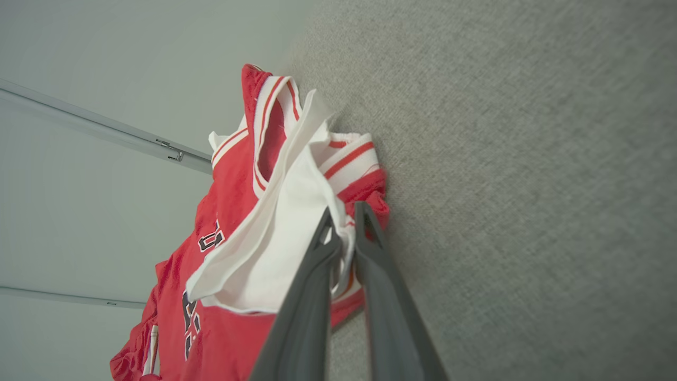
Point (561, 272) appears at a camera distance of 7.2 cm.
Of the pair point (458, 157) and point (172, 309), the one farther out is point (172, 309).
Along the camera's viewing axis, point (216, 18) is 55.1 cm out.
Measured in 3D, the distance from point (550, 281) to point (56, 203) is 113.2 cm.
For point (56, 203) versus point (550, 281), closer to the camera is point (550, 281).
